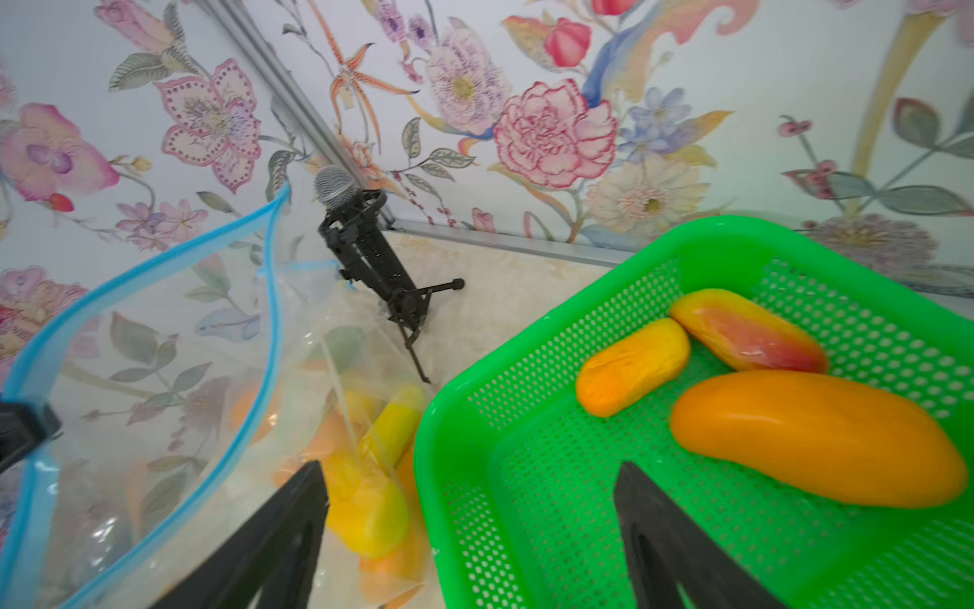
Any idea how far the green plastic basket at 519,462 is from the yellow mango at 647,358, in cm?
16.3 cm
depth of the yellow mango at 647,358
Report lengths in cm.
31.2 cm
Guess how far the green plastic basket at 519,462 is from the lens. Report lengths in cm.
35.7 cm
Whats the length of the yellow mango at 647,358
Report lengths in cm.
11.5 cm
